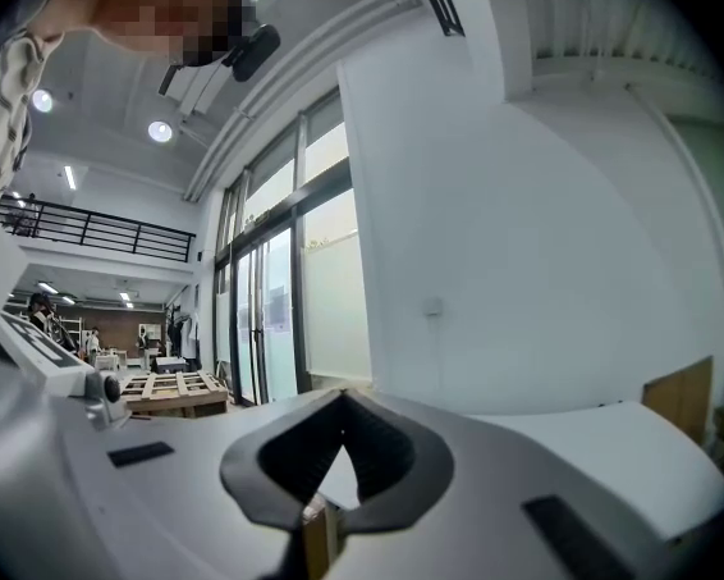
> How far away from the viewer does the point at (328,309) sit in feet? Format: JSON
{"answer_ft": 5.7}
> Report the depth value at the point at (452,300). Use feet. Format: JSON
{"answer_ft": 2.9}
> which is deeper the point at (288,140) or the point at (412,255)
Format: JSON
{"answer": "point at (288,140)"}
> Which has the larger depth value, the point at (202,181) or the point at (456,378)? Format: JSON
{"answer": "point at (202,181)"}
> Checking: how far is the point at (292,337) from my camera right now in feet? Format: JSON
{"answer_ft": 6.3}
